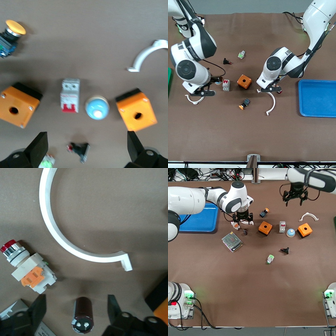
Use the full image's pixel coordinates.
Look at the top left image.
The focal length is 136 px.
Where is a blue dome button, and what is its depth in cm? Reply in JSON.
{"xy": [97, 107], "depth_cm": 34.5}
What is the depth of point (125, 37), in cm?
32.2
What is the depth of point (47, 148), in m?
0.147
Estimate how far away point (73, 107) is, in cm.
31.1
